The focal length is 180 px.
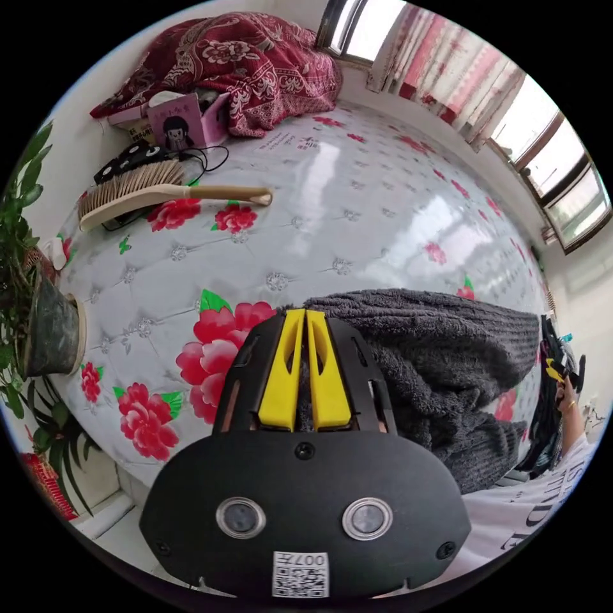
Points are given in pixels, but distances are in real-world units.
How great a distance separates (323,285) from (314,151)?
516 mm

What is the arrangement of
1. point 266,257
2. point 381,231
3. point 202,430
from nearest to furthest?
1. point 202,430
2. point 266,257
3. point 381,231

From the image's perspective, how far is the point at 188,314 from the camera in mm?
264

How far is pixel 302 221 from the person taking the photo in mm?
357

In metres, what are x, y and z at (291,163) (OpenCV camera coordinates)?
(-0.054, -0.433, 0.422)

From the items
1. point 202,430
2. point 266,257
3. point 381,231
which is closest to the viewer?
point 202,430

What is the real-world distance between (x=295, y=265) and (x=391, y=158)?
0.75 m

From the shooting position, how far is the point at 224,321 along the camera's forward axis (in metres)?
0.27

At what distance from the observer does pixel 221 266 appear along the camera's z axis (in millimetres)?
297

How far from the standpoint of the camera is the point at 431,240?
0.44 meters

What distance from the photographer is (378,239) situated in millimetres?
386

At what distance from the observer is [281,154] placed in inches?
17.01

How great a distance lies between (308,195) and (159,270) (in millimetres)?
372

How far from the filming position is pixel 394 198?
45.9 centimetres

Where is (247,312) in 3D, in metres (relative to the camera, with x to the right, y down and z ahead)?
(-0.102, 0.002, 0.284)

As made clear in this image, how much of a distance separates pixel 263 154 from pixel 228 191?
0.27 m

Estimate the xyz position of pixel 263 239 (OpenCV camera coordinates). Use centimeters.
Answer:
(-9.1, -14.1, 32.8)

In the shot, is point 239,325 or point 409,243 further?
point 409,243

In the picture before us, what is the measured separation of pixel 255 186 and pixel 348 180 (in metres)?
0.27

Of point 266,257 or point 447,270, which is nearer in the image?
point 266,257

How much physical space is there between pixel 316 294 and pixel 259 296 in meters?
0.10

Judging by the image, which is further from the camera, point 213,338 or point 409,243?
point 409,243

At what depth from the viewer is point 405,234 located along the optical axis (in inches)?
16.36
